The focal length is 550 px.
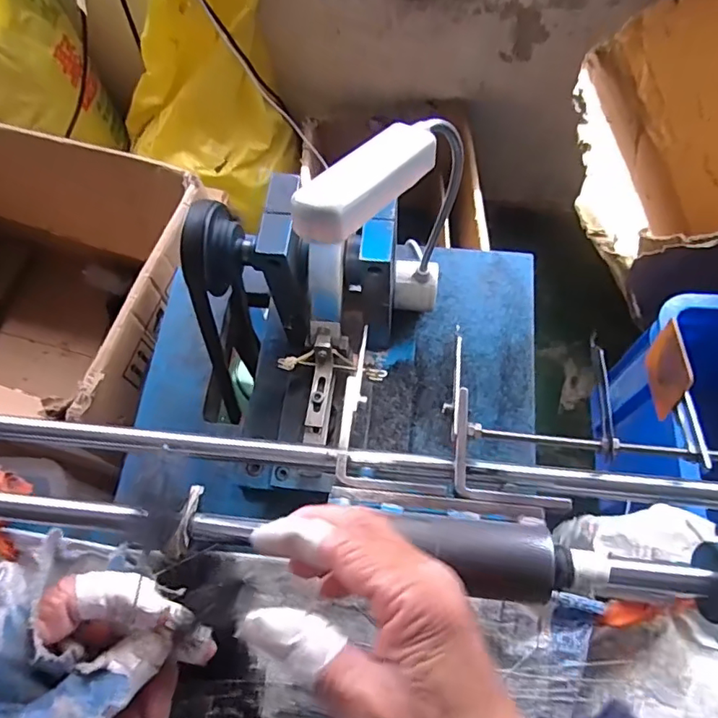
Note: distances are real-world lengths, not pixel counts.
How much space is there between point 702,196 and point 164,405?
1042 millimetres

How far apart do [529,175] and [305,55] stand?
52.1 centimetres

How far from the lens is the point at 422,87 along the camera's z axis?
1007 millimetres

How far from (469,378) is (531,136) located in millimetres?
840

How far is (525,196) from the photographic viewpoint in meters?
1.222

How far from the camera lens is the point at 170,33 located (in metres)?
0.876

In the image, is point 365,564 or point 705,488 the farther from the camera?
point 705,488

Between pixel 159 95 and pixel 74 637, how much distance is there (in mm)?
1008

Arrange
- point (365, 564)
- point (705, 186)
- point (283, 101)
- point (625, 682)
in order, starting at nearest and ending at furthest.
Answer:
1. point (365, 564)
2. point (625, 682)
3. point (705, 186)
4. point (283, 101)

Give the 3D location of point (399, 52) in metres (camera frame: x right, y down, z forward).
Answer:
(0.071, -0.532, 0.958)

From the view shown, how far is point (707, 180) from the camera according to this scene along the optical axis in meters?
1.013

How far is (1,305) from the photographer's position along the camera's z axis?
33.48 inches

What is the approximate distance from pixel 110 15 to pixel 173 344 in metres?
0.827

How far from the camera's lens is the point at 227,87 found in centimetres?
98.6

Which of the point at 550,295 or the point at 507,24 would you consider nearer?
the point at 507,24

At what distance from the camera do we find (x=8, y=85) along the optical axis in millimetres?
904

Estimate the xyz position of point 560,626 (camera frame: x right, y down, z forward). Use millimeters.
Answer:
(137, 182, 375)

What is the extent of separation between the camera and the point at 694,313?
0.586m

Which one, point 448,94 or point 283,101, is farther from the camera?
point 283,101

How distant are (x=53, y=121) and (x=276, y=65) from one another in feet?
1.389

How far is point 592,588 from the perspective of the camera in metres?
0.290

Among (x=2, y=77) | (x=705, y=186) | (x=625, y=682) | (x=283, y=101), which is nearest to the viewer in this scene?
(x=625, y=682)

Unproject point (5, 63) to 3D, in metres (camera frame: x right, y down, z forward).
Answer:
(-0.562, -0.469, 0.878)
